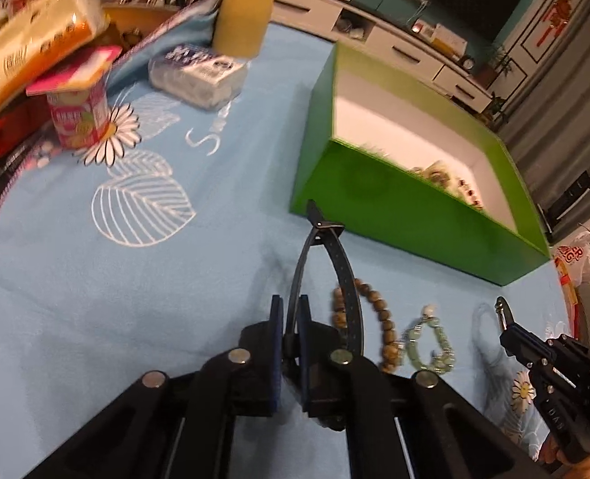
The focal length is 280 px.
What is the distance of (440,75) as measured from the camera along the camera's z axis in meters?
1.557

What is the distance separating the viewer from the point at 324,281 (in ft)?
0.597

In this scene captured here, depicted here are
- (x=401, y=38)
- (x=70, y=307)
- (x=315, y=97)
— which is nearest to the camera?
(x=70, y=307)

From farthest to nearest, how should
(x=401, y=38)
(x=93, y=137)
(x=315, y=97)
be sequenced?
1. (x=401, y=38)
2. (x=315, y=97)
3. (x=93, y=137)

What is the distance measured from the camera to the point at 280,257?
17.9 centimetres

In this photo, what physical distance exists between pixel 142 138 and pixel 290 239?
0.143 metres

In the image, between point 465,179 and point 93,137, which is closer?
point 93,137

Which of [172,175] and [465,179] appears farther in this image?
[465,179]

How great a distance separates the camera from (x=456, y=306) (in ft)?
0.703

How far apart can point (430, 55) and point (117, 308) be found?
83.71 inches

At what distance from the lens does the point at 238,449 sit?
114 millimetres

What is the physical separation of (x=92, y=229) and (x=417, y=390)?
18.6 cm

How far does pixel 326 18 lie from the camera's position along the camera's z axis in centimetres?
128.8

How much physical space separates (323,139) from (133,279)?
0.458ft

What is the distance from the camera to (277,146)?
23.0 centimetres

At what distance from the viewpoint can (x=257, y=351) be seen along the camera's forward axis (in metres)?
0.085

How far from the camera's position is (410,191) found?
0.532ft

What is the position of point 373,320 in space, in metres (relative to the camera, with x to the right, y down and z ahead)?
(0.054, 0.056, 0.180)

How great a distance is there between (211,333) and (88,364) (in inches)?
2.98

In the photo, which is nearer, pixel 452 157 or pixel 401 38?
pixel 452 157

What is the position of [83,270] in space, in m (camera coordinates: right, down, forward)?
(-0.126, 0.019, 0.128)

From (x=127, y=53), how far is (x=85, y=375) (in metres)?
0.263

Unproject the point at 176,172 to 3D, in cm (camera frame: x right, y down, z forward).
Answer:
(-8.6, -4.8, 18.2)
